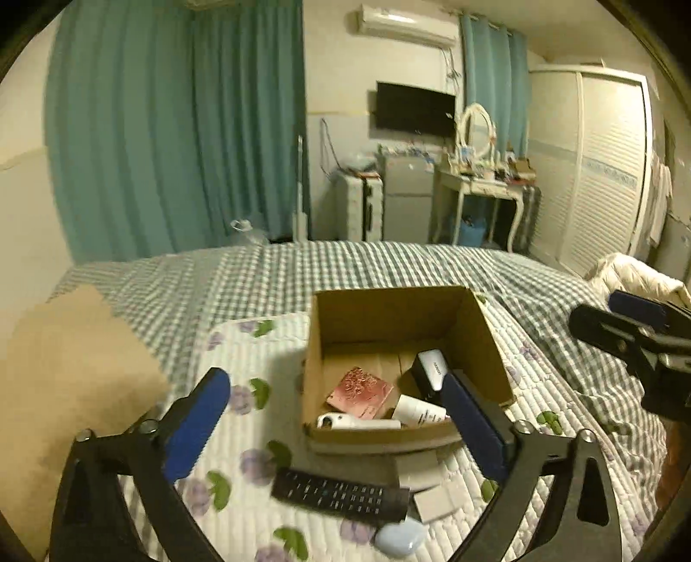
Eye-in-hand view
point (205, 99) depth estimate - 1.56 metres
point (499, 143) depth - 1.91 metres
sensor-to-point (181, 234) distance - 1.56 metres
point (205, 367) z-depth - 0.35 metres
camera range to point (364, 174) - 1.77 metres
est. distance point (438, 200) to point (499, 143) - 0.95 metres
